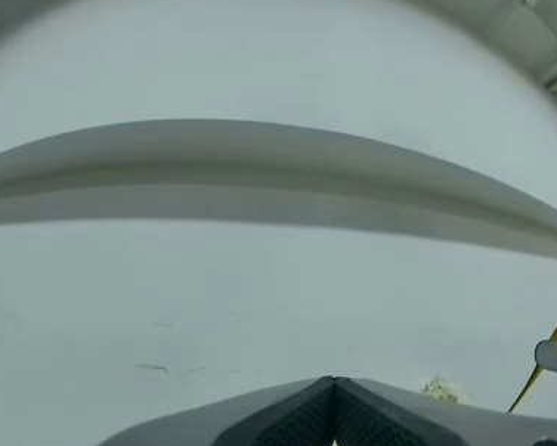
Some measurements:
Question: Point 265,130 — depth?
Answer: 464 millimetres.

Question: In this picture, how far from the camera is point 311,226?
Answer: 549 millimetres.

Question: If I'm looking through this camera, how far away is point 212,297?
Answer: 477 millimetres.

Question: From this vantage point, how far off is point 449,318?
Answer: 471 millimetres.

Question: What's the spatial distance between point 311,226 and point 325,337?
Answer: 270 millimetres.

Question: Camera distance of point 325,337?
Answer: 449 millimetres.

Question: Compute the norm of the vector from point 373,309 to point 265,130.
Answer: 472 millimetres.

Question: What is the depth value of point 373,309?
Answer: 477 millimetres.

